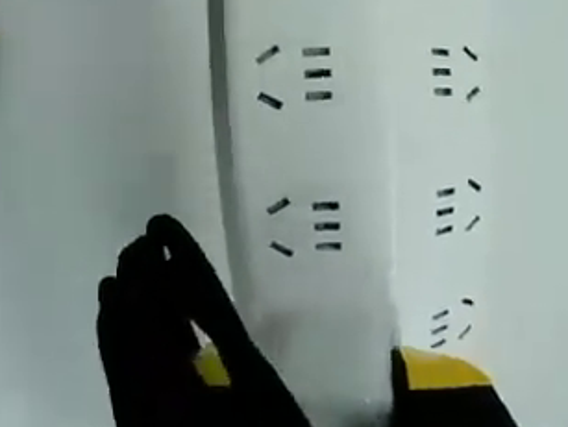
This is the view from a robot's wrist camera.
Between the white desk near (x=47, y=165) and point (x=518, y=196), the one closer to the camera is the white desk near (x=47, y=165).
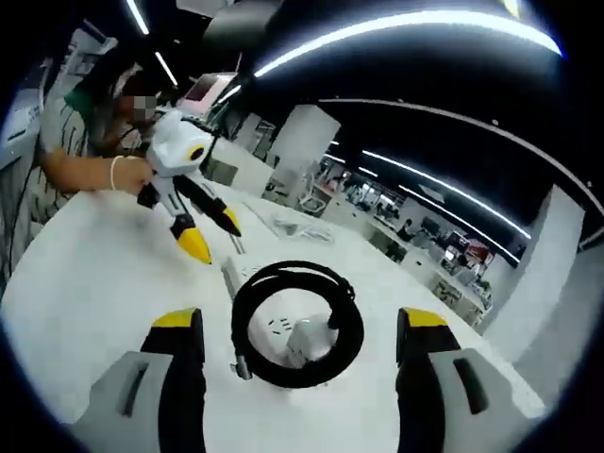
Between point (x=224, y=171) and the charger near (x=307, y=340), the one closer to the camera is the charger near (x=307, y=340).
